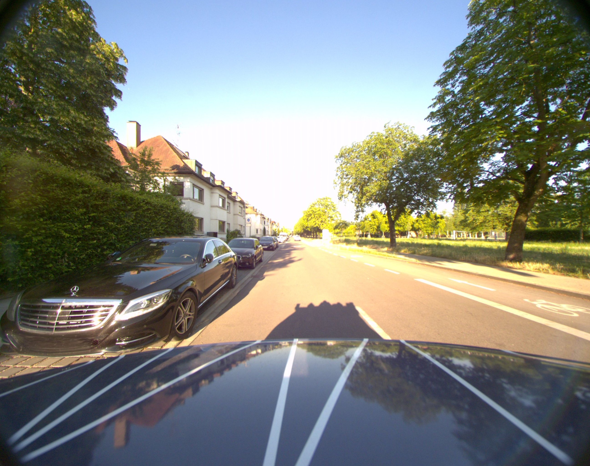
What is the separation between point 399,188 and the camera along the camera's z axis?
14.7 metres

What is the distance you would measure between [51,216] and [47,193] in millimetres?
558

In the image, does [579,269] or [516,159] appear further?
[579,269]

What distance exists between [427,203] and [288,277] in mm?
13929

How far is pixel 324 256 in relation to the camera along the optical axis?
15800 mm

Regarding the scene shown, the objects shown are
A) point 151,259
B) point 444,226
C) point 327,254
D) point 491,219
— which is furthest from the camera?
point 444,226

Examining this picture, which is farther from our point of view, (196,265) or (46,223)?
(46,223)

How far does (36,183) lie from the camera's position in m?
4.47

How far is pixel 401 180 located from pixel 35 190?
61.0ft

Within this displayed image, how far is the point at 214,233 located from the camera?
21.7 m

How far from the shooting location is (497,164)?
11.2 m

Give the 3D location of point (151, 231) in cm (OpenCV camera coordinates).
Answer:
(-599, -14, 858)

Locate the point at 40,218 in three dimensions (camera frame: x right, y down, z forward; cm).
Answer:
(-579, -38, 469)

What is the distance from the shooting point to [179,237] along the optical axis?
35.2ft

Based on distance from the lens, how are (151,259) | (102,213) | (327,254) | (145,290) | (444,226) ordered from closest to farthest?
(145,290) → (151,259) → (102,213) → (327,254) → (444,226)

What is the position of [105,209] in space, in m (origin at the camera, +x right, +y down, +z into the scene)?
(-5.88, -0.81, 6.39)

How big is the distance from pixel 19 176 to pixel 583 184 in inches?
707

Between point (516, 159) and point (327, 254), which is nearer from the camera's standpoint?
point (516, 159)

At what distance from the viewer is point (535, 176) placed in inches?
321

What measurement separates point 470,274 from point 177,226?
501 inches

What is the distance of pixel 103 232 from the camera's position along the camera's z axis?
637 cm

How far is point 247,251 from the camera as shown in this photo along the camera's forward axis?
9.68 metres

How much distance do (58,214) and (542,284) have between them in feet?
42.6
